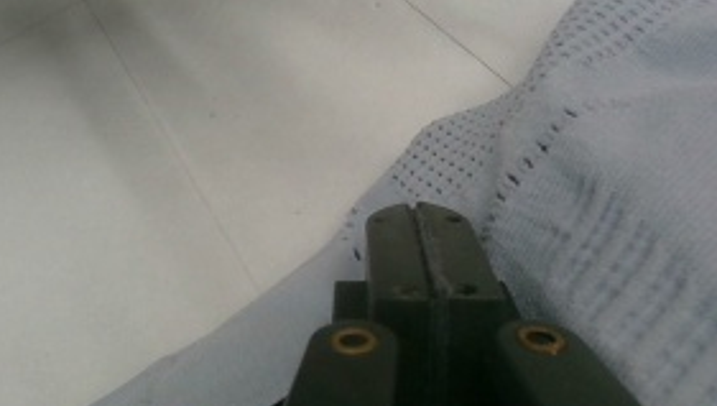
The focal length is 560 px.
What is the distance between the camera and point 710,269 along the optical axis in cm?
9.9

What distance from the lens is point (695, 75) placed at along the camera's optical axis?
0.146m

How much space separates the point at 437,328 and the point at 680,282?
0.171ft

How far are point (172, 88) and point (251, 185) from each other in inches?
2.15

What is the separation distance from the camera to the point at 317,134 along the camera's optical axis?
169 mm

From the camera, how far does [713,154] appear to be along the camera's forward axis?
0.403ft

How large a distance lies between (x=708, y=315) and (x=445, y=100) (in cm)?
9.3

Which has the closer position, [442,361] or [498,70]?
[442,361]

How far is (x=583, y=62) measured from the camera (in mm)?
150

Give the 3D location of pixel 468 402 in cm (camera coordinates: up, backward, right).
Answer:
(-2.9, -7.9, 1.6)

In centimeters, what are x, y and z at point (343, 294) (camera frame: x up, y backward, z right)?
(-1.5, -9.2, -0.3)

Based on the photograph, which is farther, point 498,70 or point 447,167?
point 498,70

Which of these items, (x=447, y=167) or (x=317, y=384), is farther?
(x=447, y=167)

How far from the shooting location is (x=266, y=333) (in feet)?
0.402

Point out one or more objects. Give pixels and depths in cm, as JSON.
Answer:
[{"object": "garment", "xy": [715, 169], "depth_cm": 11.9}]

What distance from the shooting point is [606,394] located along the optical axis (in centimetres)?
5.9

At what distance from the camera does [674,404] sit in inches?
3.55
